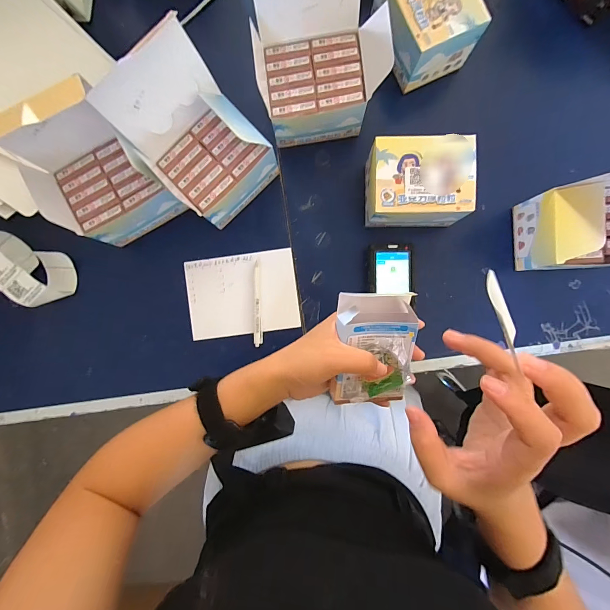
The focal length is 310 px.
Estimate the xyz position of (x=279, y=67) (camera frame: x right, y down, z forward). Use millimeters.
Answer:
(-37, -332, 438)

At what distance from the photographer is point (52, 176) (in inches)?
17.25

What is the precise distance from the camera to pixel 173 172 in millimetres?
442

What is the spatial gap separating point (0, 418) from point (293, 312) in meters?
0.524

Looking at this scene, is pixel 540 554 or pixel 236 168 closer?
pixel 540 554

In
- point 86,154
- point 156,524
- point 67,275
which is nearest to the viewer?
point 156,524

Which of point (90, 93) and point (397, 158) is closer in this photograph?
point (90, 93)

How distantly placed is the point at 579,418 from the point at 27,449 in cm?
169.7

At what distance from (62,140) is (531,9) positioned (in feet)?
2.625

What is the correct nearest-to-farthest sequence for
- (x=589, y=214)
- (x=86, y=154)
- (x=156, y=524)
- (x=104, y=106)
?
(x=156, y=524)
(x=104, y=106)
(x=589, y=214)
(x=86, y=154)

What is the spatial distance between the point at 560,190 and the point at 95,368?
2.496 feet

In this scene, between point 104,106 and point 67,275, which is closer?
point 104,106

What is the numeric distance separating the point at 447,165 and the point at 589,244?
0.676ft

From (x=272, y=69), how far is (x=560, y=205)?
1.431 feet

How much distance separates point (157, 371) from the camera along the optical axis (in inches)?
21.19

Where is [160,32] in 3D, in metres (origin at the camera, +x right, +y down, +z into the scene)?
(-0.160, -0.301, 0.345)

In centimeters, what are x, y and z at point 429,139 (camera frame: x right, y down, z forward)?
(16.9, -22.5, 42.5)

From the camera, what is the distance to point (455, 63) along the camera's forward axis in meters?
0.494

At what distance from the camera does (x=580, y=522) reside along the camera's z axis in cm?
57.7

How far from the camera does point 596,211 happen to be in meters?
0.399

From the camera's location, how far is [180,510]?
0.347 metres

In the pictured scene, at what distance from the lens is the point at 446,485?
0.205m

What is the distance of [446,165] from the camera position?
0.425 meters
